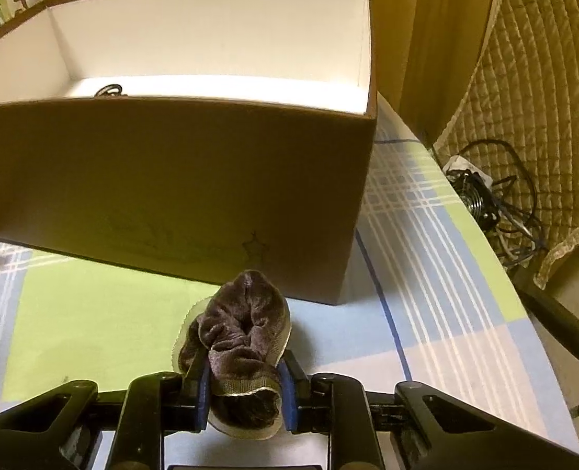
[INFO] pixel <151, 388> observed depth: 83 millimeters
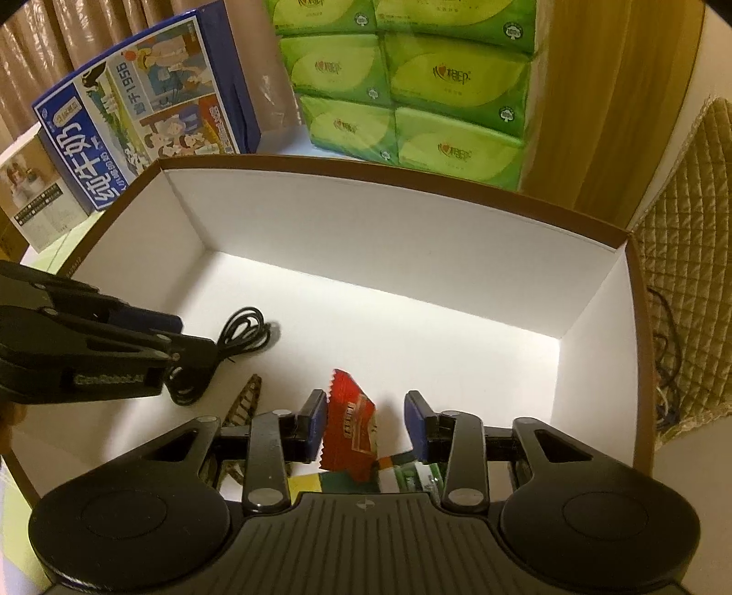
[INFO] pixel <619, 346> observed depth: 134 millimeters
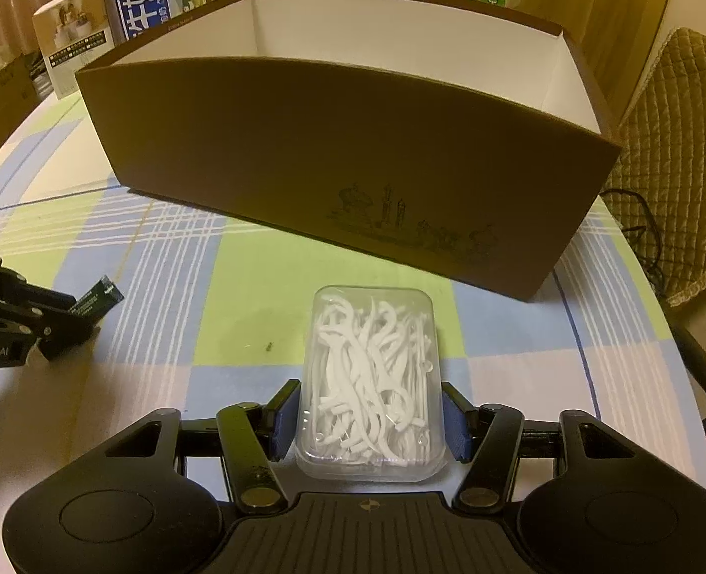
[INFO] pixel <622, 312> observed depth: 205 millimeters
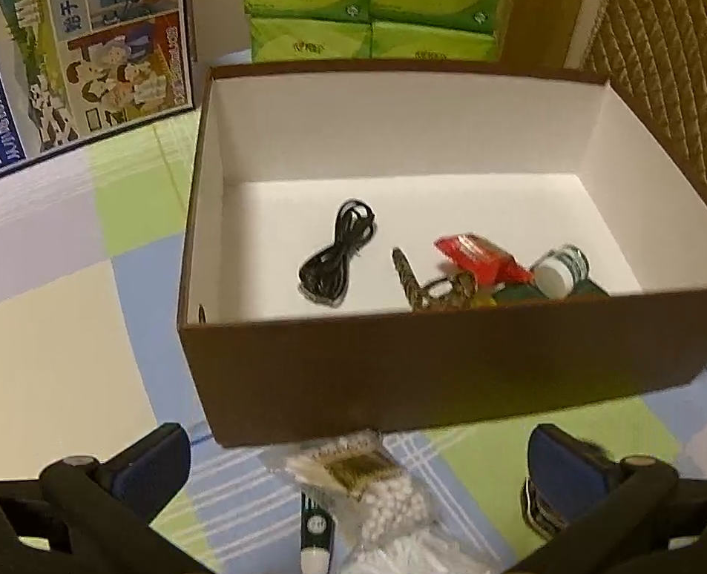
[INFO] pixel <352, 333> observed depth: 242 millimeters
